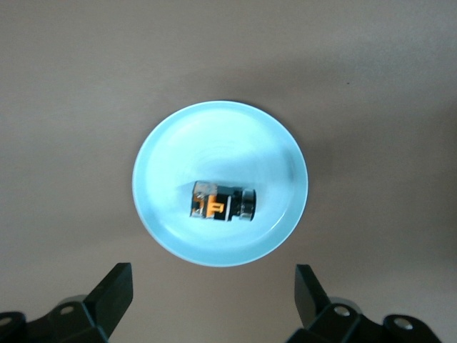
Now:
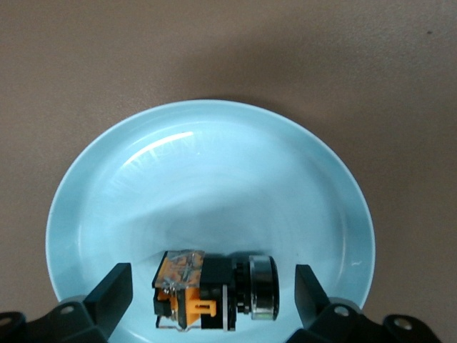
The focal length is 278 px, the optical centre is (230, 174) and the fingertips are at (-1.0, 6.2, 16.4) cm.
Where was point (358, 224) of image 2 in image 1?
[301, 177]
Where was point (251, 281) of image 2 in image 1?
[242, 199]
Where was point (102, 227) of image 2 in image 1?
[163, 163]
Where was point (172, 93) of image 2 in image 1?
[213, 94]
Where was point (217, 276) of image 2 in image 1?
[226, 191]
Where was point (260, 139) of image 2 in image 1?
[256, 126]
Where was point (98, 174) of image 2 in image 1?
[167, 133]
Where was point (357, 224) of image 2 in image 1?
[300, 177]
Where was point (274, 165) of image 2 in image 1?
[262, 141]
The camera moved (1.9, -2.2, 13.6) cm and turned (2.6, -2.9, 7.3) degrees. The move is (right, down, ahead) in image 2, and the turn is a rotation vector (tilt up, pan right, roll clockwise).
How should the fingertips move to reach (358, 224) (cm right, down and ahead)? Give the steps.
Same point in image 1: (301, 177)
Lens distortion: small
With the camera's turn undone = (301, 177) rotated by (-2.6, 2.9, -7.3) degrees = (317, 180)
Disparity in y = 180 - 224 = -44 px
Pixels from centre = 180 - 174 = 6 px
Depth = (focal length × move down - pixels from centre × move ahead) / disparity = (278 × (-2.2) - 6 × 13.6) / (-44) = (-611.6 - 81.6) / (-44) = -693.2 / (-44) = 15.8 cm
Right of the camera = (x - centre x) × depth / focal length = (358 - 230) × 15.8 / 278 = 7.3 cm
Down from the camera = (y - centre y) × depth / focal length = (224 - 174) × 15.8 / 278 = 2.8 cm
From the fingertips = (right, down, depth) - fingertips = (7.3, 2.8, 15.8) - (-1.0, 6.2, 16.4) = (8.3, -3.4, -0.6) cm
Between the fingers? no
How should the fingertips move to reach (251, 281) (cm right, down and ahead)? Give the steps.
Same point in image 1: (242, 199)
Lens distortion: small
With the camera's turn undone = (242, 199) rotated by (-2.6, 2.9, -7.3) degrees = (260, 209)
Disparity in y = 209 - 281 = -72 px
Pixels from centre = 209 - 174 = 35 px
Depth = (focal length × move down - pixels from centre × move ahead) / disparity = (278 × (-2.2) - 35 × 13.6) / (-72) = (-611.6 - 476) / (-72) = -1087.6 / (-72) = 15.1 cm
Right of the camera = (x - centre x) × depth / focal length = (251 - 230) × 15.1 / 278 = 1.1 cm
Down from the camera = (y - centre y) × depth / focal length = (281 - 174) × 15.1 / 278 = 5.8 cm
From the fingertips = (right, down, depth) - fingertips = (1.1, 5.8, 15.1) - (-1.0, 6.2, 16.4) = (2.1, -0.4, -1.3) cm
Between the fingers? maybe
